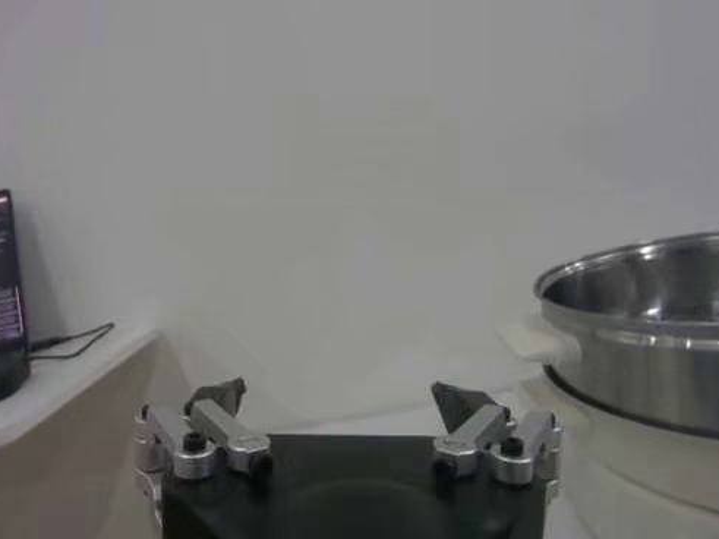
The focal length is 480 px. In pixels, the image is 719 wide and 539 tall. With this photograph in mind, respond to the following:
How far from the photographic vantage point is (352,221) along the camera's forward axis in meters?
0.716

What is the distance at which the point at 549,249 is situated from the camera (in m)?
0.710

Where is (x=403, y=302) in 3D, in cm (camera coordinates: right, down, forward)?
(6.4, 4.9, 72.9)

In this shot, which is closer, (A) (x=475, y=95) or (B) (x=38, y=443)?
(A) (x=475, y=95)

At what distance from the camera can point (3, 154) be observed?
0.723 meters

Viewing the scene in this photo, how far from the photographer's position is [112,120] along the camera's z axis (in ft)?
2.327

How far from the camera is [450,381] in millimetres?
743

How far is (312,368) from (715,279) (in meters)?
0.511

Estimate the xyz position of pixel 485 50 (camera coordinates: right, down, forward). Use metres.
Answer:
(0.172, -0.301, 0.676)

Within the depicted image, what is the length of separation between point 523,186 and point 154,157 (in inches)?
21.54

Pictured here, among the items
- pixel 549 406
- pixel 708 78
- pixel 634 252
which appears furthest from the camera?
pixel 708 78

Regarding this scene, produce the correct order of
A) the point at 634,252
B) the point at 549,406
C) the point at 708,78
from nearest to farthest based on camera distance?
the point at 549,406 → the point at 634,252 → the point at 708,78

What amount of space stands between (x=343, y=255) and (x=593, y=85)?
0.413 meters

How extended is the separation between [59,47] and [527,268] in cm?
77.7

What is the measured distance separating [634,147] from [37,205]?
89.4 centimetres

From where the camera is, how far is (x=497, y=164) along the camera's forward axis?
69.6cm

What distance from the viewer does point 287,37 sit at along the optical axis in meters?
0.684

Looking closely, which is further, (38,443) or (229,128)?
(38,443)

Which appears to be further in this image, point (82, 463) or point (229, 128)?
point (82, 463)

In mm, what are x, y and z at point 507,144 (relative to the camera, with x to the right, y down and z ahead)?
(206, -175, 691)

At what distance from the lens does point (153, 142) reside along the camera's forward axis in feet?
2.334

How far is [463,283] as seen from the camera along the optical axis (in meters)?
0.722

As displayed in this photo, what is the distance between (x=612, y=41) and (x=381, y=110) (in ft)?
1.040
